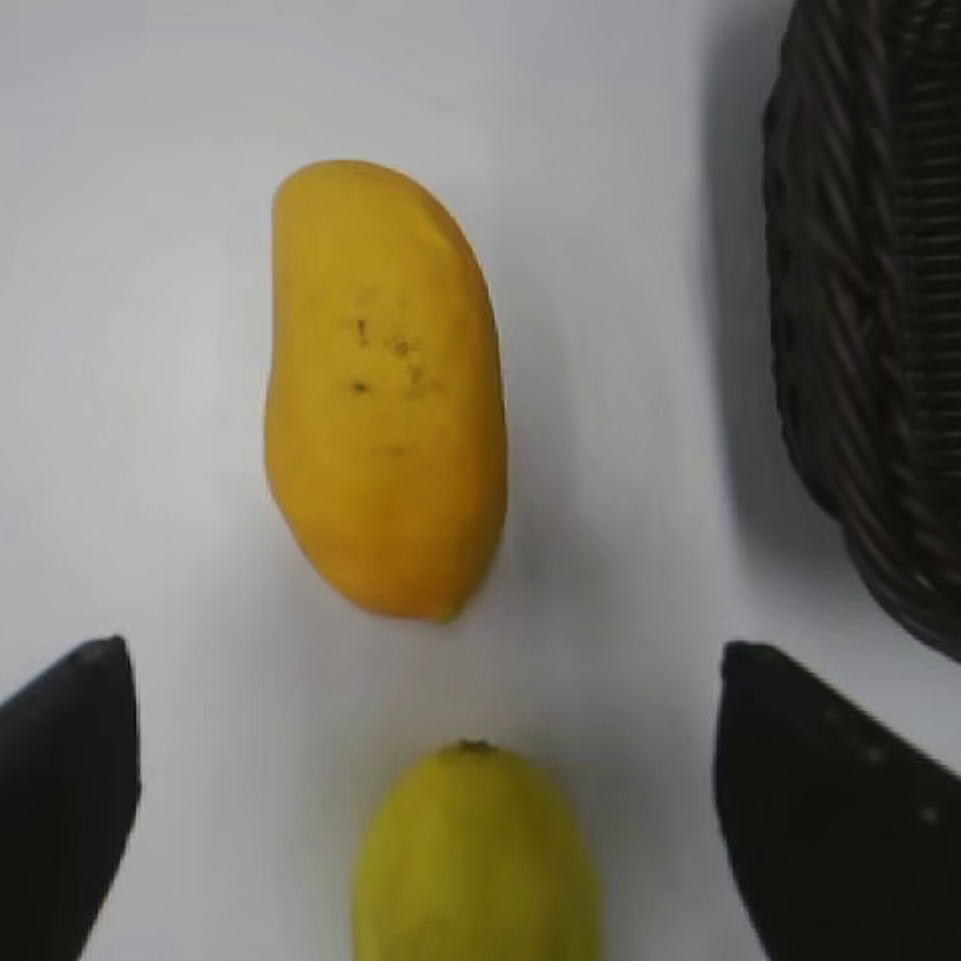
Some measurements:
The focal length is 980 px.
The lateral offset of the paler yellow-green fruit from the gripper fingertips is 1.2cm to the right.
The Euclidean distance from the gripper fingertips to the mango is 11.4cm.
The camera sees the paler yellow-green fruit at a depth of 21.1cm.
